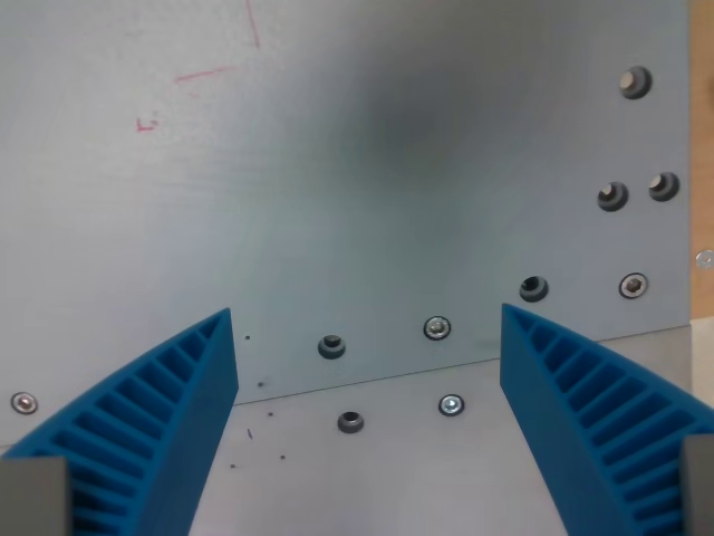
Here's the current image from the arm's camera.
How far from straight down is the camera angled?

21°.

